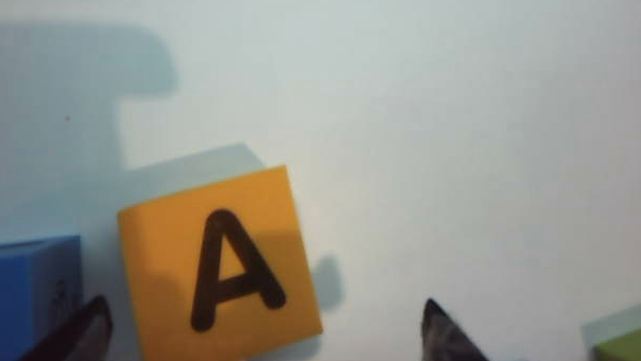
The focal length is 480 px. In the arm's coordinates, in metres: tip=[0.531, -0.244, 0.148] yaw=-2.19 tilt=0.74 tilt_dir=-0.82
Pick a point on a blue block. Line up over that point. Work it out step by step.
Blue block: at (19, 305)
Where the gripper would land: (250, 288)
Gap right in the image: about -0.060 m
Gap up in the image: about -0.004 m
Image right, in the arm's axes = (cos(yaw), sin(yaw)) = (cos(-2.19), sin(-2.19)) = (-0.580, -0.814)
Image up, in the arm's axes = (-sin(yaw), cos(yaw)) = (0.814, -0.580)
Move = gap right * image right + gap up * image up = -0.060 * (-0.580, -0.814) + (-0.004) * (0.814, -0.580) = (0.032, 0.051) m
Target = tip + move = (0.531, -0.244) + (0.032, 0.051) = (0.563, -0.193) m
Length of the move = sqrt(0.032^2 + 0.051^2) = 0.060 m
Lined up to begin with (within 0.02 m)? 0.060 >= 0.02, so no
